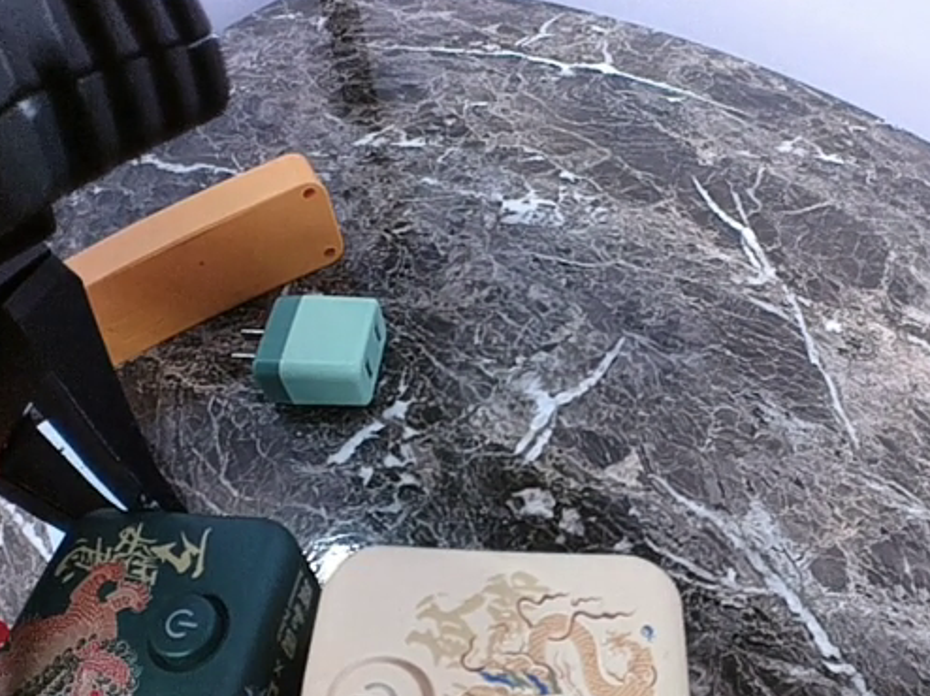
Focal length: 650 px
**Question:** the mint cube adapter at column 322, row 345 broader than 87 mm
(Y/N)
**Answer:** N

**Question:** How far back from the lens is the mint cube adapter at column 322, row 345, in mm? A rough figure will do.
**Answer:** about 237 mm

